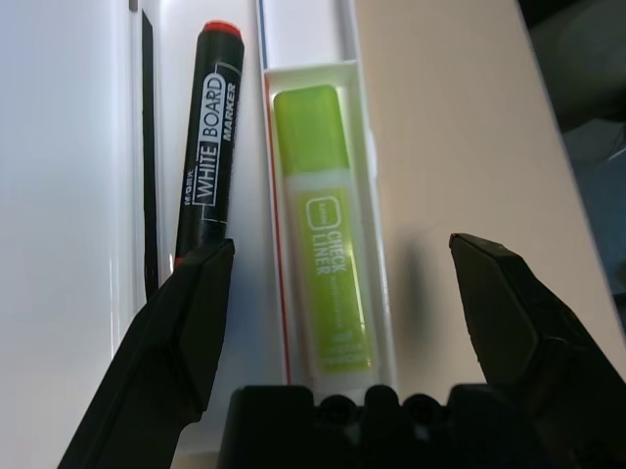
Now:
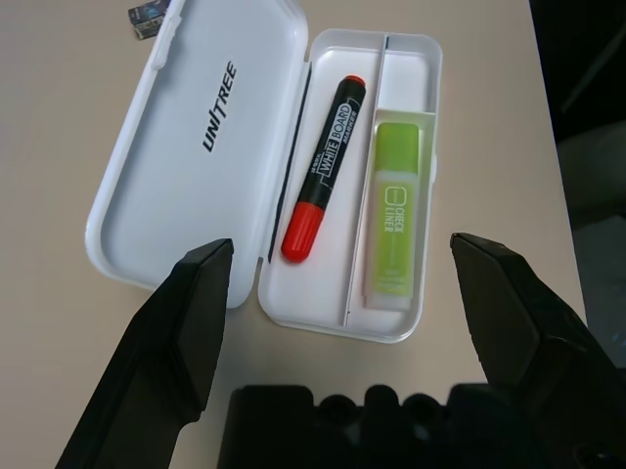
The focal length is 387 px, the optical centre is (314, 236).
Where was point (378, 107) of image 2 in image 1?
[267, 68]
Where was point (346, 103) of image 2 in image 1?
[215, 72]
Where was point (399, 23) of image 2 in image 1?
out of view
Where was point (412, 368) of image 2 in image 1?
hidden
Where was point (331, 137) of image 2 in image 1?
[202, 138]
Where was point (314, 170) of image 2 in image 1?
[189, 200]
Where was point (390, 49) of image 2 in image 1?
out of view
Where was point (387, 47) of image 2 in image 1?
out of view
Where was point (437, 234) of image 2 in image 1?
[396, 248]
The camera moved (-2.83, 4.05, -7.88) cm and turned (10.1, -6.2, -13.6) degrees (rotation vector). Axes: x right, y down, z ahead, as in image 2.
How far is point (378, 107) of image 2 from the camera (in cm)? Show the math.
Match in image 1: (267, 68)
Lens distortion: small
Corrected for the turn = (267, 68) rotated by (-10.1, 6.2, 13.6) degrees = (341, 143)
Disparity in x = 341 - 378 = -37 px
Pixels from centre = 341 - 314 = 27 px
Depth = (focal length * move right - pixels from centre * move ahead) / disparity = (387 * (-2.83) - 27 * (-7.88)) / (-37) = (-1095.21 - (-212.76)) / (-37) = -882.45 / (-37) = 23.9 cm
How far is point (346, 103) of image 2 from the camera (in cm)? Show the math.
Match in image 1: (215, 72)
Lens distortion: small
Corrected for the turn = (215, 72) rotated by (-10.1, 6.2, 13.6) degrees = (293, 137)
Disparity in x = 293 - 346 = -53 px
Pixels from centre = 293 - 314 = -21 px
Depth = (focal length * move right - pixels from centre * move ahead) / disparity = (387 * (-2.83) - (-21) * (-7.88)) / (-53) = (-1095.21 - 165.48) / (-53) = -1260.69 / (-53) = 23.8 cm
